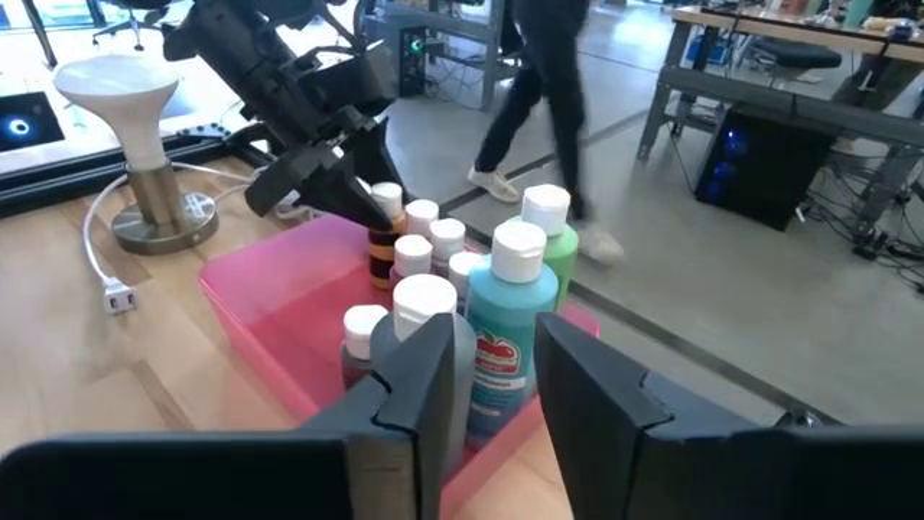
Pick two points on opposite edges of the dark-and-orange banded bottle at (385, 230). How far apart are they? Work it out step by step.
Actual size: about 10.1 cm
Edges: (382, 289), (389, 183)
Size in pixels = sqrt((389 - 382)^2 + (289 - 183)^2) = 106 px
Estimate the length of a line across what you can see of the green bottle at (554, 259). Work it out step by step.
Actual size: about 7.8 cm
Edges: (539, 185), (563, 302)
Size in pixels = sqrt((563 - 539)^2 + (302 - 185)^2) = 119 px
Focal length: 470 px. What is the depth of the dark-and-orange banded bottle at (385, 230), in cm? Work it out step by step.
Depth = focal length * actual size / size in pixels = 470 * 10.1 / 106 = 44.8 cm
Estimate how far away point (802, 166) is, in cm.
211.5
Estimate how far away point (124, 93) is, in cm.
38.4
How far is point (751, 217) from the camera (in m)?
2.352
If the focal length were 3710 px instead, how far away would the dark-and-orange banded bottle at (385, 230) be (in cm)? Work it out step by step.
Depth = focal length * actual size / size in pixels = 3710 * 10.1 / 106 = 353.5 cm
